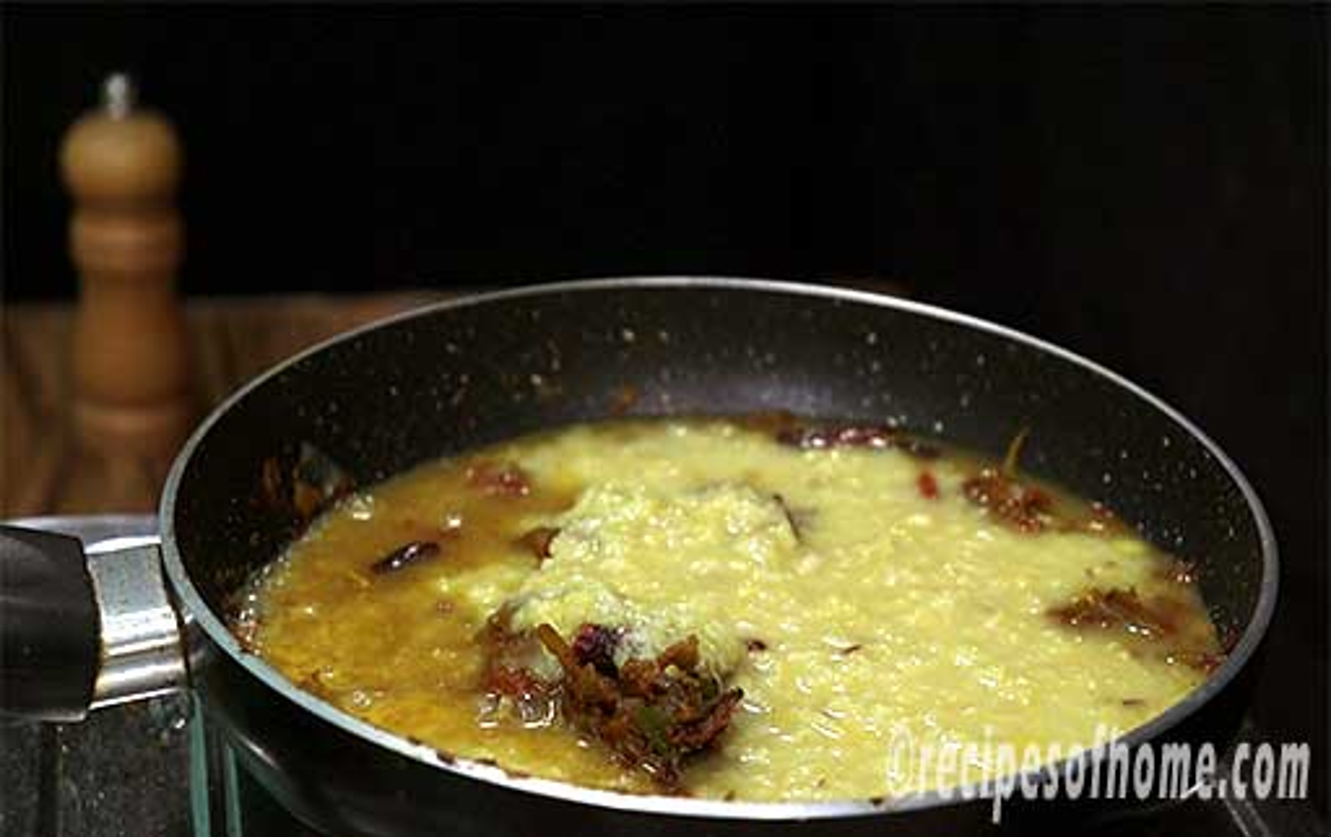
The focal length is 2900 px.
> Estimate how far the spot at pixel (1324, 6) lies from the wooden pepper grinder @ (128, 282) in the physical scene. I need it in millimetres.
553 mm
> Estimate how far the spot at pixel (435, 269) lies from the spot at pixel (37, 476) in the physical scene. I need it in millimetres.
223 mm
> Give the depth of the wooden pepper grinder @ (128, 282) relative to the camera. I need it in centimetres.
121.3 cm
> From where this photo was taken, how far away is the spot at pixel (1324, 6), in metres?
0.860 m
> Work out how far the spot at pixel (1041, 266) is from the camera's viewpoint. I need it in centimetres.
112.9 cm
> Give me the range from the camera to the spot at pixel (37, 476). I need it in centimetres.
124.9 cm
